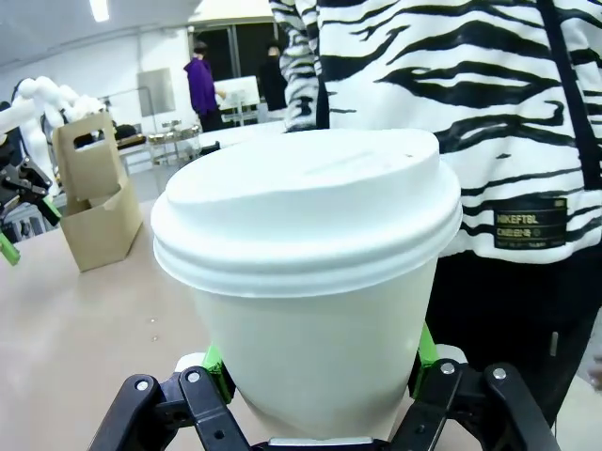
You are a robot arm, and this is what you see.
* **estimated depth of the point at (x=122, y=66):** 501.6 cm
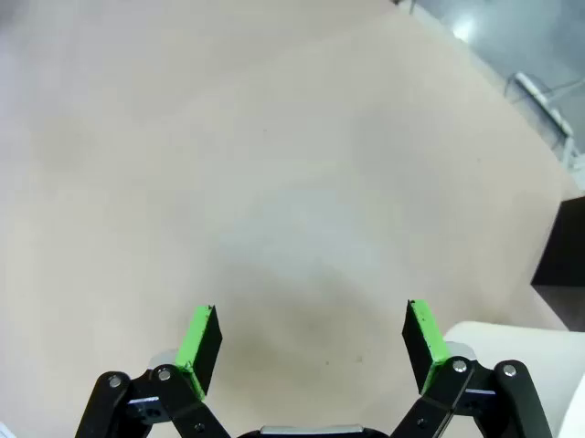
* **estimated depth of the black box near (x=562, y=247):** 25.9 cm
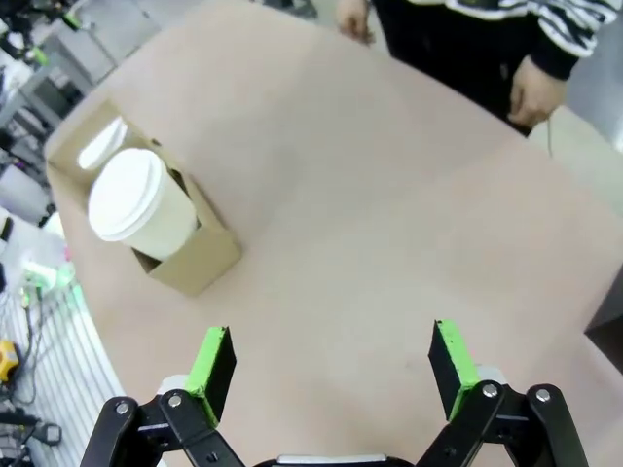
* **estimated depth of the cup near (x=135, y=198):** 29.8 cm
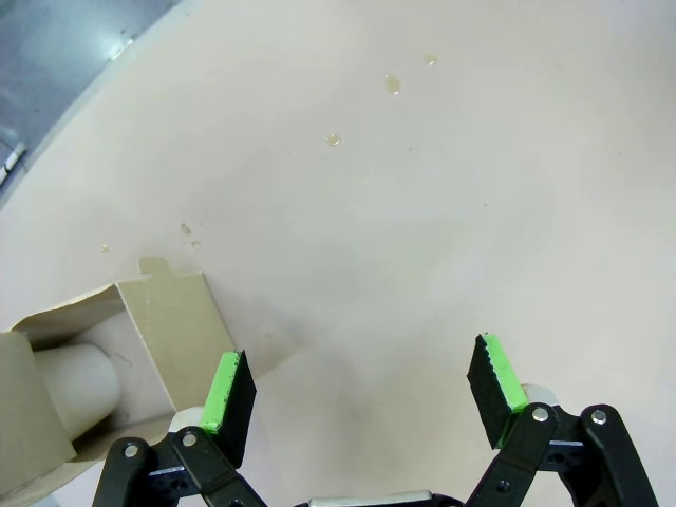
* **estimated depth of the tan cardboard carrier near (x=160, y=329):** 17.5 cm
